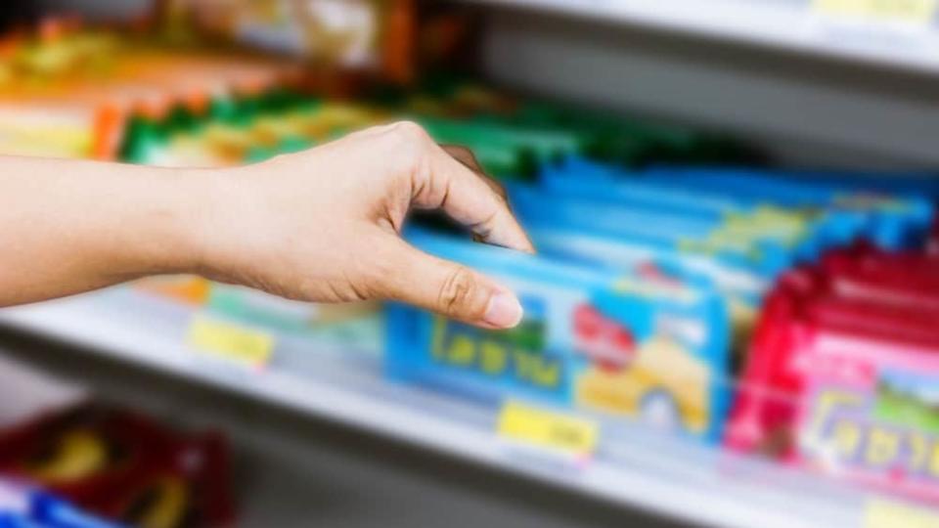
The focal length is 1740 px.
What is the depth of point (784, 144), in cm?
97.0
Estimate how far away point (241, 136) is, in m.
0.913
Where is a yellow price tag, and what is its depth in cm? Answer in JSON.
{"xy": [548, 429], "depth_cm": 78.7}
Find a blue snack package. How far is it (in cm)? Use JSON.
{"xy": [576, 342], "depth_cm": 77.3}
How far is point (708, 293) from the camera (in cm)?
74.6
